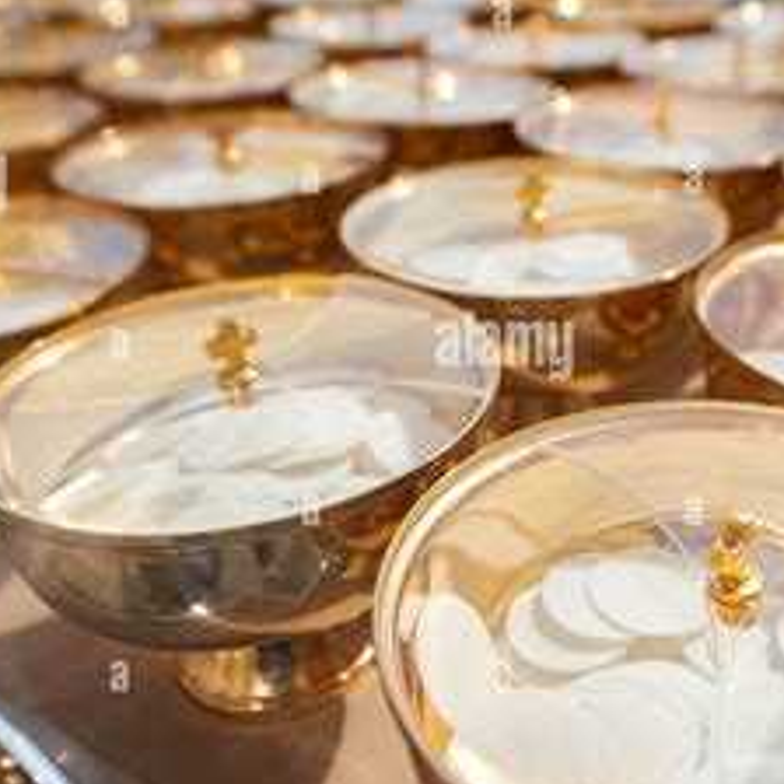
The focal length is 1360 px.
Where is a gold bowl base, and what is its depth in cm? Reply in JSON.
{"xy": [278, 673], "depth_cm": 32.8}
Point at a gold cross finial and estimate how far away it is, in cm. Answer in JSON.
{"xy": [736, 572], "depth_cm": 28.3}
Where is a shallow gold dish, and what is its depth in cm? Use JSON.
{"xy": [747, 593], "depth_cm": 28.4}
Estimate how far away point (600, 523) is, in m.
0.316
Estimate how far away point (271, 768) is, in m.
0.317
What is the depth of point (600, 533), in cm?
31.6
